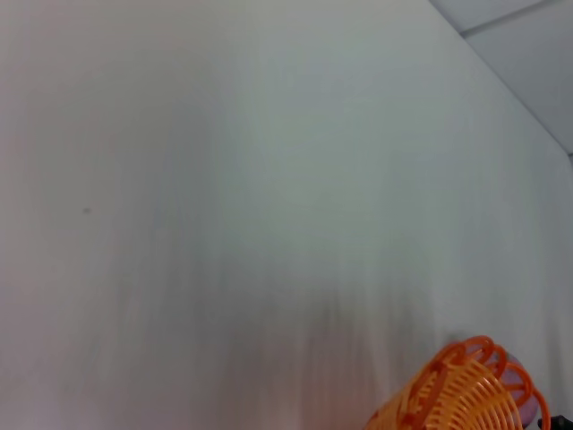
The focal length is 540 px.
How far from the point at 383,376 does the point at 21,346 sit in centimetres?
20.0

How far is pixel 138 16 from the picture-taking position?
21.1 centimetres

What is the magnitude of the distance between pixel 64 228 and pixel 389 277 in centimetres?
20.3

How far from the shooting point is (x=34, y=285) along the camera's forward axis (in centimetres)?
16.3

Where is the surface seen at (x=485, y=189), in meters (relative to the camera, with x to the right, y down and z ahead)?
(0.177, -0.024, 0.474)

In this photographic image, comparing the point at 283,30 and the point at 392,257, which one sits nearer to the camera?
the point at 283,30

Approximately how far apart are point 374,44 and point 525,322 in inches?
11.55

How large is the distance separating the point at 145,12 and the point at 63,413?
0.147 meters

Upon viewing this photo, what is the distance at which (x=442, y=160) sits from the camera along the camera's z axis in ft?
1.354

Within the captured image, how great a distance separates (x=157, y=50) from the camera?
21.5cm

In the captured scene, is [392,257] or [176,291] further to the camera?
[392,257]

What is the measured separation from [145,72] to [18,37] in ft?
0.156

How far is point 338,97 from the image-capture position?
31.3 cm

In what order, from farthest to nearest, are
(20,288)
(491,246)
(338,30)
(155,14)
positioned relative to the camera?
(491,246)
(338,30)
(155,14)
(20,288)

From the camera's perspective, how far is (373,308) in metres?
0.304

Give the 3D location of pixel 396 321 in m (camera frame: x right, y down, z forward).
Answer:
(0.068, 0.061, 0.320)

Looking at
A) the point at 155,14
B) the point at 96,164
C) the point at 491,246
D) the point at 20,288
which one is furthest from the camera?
the point at 491,246

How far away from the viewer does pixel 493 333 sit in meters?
0.432

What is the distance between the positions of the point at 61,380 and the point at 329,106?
0.659 ft

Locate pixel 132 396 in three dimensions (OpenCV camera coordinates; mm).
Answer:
(-49, 59, 181)

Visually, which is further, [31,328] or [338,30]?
[338,30]

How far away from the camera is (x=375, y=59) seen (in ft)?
1.167

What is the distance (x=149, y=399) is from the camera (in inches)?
7.30
